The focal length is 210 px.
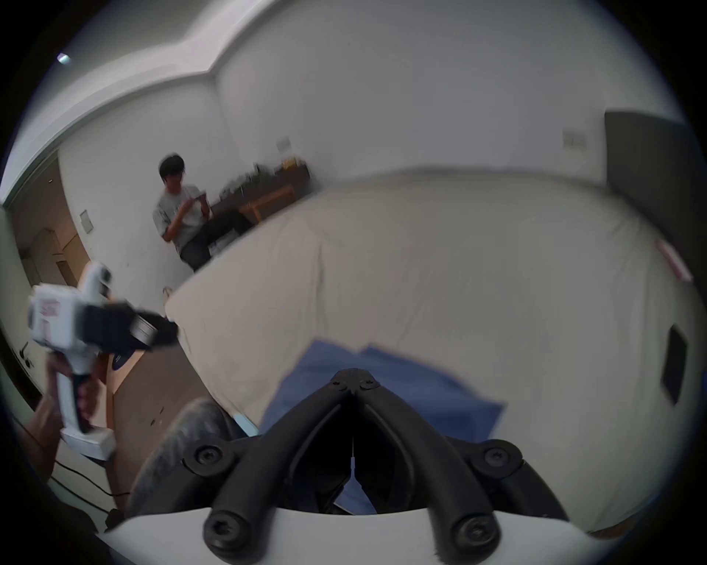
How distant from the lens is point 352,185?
124.3cm

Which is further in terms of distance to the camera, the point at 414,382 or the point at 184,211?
the point at 184,211

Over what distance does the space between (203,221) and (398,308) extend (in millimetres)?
1711

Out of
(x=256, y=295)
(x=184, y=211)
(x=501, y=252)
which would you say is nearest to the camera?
(x=501, y=252)

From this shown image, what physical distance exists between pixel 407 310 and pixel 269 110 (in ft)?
6.80

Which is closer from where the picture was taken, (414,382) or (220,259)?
(414,382)

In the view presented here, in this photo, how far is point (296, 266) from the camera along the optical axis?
55.1 cm

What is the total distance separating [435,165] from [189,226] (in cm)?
178.8

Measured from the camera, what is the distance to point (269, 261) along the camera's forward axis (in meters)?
0.63

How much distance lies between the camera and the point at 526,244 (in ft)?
1.17

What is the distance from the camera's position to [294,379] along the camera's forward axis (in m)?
0.27

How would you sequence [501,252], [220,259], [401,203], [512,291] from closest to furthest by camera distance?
[512,291] < [501,252] < [401,203] < [220,259]

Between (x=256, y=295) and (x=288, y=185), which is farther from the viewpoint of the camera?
(x=288, y=185)

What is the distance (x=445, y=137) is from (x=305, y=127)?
1.07 meters

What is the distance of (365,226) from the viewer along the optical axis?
2.112 feet

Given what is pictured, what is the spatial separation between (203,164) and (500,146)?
2.55m

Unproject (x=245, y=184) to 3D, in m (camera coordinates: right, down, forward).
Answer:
(-0.978, -0.892, 1.597)

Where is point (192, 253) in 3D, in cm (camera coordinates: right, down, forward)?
(-116.5, -20.9, 121.3)

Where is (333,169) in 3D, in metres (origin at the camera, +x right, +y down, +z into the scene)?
(-0.161, -0.906, 1.514)

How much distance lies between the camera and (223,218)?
4.446ft

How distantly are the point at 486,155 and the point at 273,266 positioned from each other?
1.27m

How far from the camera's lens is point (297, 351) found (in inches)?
12.27

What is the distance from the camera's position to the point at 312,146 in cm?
144.7
